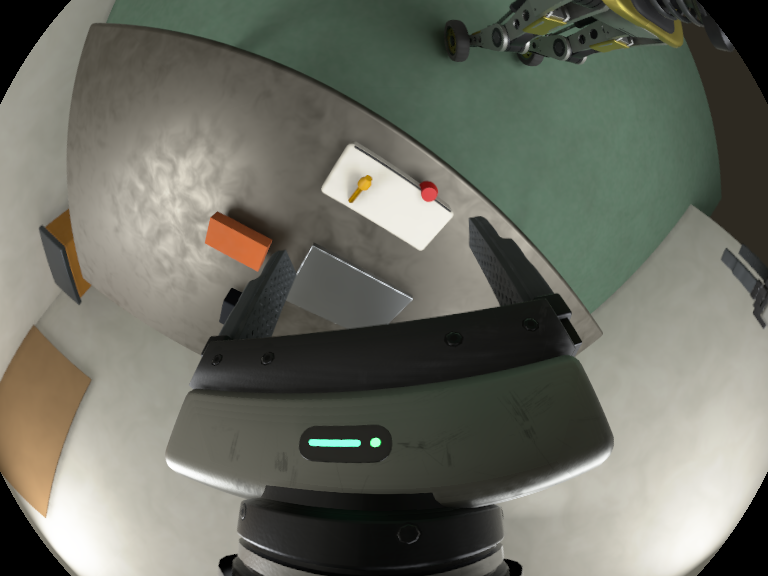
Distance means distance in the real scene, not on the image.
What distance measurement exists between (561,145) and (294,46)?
1478 millimetres

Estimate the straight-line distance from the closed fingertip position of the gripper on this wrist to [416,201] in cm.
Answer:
29.7

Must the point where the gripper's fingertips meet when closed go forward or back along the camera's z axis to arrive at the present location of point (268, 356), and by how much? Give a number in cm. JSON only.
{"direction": "back", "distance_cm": 8.5}

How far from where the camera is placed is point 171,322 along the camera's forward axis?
0.69 metres

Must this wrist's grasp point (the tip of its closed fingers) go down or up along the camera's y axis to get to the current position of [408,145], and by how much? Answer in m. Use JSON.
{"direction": "up", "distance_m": 0.219}

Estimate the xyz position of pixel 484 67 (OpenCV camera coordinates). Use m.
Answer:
(0.478, -1.049, 0.833)

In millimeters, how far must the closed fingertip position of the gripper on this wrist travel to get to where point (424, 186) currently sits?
296

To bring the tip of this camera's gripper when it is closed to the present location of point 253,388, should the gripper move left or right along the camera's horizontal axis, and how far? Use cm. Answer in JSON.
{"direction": "left", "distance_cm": 3.0}

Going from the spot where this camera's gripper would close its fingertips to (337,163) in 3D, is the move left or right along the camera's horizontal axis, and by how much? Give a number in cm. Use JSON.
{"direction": "left", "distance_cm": 7.0}

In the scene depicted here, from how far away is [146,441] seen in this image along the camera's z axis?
44.14 inches

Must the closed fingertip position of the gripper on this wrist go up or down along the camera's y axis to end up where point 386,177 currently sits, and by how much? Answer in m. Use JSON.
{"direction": "up", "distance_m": 0.153}

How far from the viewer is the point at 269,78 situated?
0.30 m

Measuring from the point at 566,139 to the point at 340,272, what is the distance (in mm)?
1456

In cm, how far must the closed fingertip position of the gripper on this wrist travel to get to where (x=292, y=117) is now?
36.7

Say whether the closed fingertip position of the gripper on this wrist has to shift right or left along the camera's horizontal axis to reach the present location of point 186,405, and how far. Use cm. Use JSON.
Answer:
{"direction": "left", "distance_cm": 5.3}

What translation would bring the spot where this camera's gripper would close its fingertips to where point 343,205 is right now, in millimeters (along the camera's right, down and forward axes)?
(-72, -131, 313)

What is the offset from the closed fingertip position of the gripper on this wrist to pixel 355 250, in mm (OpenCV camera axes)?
(-55, -53, 378)

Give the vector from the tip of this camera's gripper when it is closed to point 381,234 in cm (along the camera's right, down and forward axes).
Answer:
(-0.1, -8.2, 35.4)

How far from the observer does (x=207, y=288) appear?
59.1 centimetres

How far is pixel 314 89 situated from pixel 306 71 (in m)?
0.90
